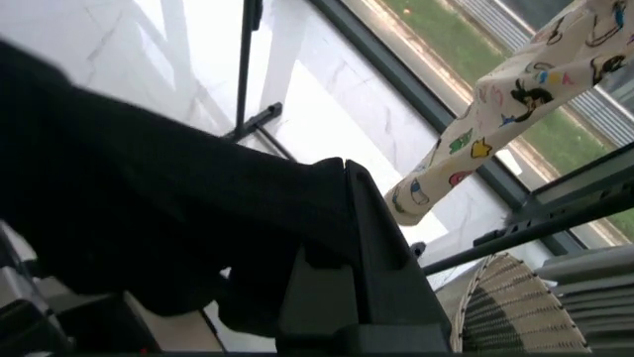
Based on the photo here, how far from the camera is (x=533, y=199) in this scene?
1130 millimetres

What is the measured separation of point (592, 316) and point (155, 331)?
124.7cm

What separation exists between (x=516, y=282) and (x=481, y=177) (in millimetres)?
581

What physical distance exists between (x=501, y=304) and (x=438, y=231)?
34.4cm

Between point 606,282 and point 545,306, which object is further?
point 606,282

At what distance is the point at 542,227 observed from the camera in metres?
0.529

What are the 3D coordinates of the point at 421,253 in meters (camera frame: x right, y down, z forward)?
(0.336, 0.244, 1.008)

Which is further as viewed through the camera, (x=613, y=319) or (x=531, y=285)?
(x=613, y=319)

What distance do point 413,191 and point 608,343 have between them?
1098mm

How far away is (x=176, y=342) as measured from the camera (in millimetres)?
589

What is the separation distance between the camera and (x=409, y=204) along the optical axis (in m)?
0.443

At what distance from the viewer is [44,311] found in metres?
0.417

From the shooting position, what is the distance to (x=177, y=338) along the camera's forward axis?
0.593 metres

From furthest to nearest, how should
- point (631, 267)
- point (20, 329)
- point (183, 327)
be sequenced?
point (631, 267)
point (183, 327)
point (20, 329)

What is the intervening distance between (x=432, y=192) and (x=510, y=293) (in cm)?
49.0

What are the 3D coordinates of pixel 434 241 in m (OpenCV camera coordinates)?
(0.392, 0.215, 1.047)

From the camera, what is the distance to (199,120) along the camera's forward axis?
40.04 inches

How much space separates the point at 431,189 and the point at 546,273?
3.289ft

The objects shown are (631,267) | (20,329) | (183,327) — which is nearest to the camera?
(20,329)

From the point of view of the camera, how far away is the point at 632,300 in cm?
89.8

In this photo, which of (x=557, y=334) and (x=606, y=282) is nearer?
(x=557, y=334)

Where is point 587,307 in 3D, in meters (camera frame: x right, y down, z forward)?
(0.861, 0.418, 0.993)

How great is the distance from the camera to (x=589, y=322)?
3.291 feet
